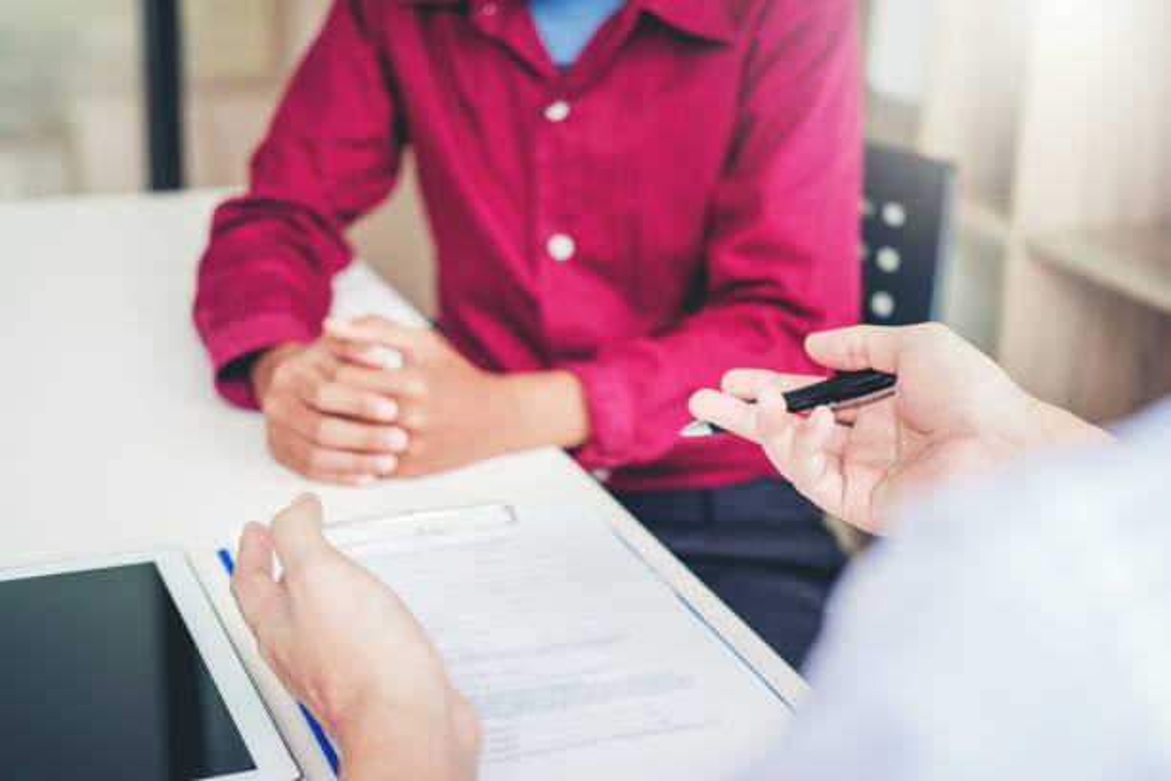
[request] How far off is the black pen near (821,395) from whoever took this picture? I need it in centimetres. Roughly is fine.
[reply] 89 cm
